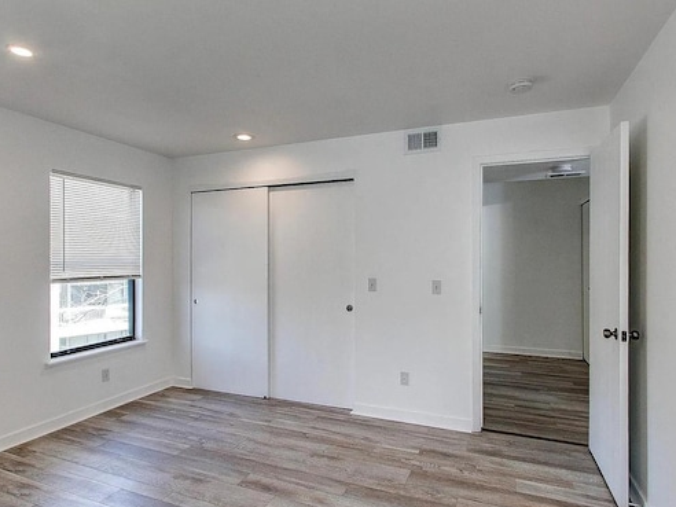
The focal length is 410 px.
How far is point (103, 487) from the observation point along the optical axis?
2.50 meters

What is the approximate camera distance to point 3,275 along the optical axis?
3035mm

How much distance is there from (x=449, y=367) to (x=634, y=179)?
73.1 inches

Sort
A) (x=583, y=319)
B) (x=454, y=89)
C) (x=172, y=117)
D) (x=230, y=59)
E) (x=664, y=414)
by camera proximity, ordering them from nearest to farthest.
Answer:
(x=664, y=414)
(x=230, y=59)
(x=454, y=89)
(x=172, y=117)
(x=583, y=319)

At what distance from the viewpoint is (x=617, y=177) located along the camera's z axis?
7.43 ft

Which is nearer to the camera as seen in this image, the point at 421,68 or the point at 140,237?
the point at 421,68

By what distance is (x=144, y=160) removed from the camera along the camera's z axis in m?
4.28

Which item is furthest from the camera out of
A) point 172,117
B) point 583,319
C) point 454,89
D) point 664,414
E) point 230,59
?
point 583,319

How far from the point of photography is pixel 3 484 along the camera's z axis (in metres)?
2.52

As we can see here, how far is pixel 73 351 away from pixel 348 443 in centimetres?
251

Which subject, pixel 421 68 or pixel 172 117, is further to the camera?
pixel 172 117

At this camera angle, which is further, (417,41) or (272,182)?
(272,182)

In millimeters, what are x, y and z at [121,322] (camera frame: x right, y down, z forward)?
(-2156, 686, 4131)

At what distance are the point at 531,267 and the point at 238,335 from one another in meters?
4.28

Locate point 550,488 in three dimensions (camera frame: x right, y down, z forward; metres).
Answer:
(1.27, 1.41, 2.45)

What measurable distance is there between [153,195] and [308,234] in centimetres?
173

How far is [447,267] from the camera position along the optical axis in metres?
3.41

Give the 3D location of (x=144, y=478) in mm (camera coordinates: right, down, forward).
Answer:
(-1221, 1427, 2601)

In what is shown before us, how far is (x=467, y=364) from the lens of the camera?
332cm

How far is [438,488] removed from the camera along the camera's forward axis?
8.10ft

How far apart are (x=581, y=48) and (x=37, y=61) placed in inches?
116

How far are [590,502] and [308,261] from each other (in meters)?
2.77

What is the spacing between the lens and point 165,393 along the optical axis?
4.29 metres
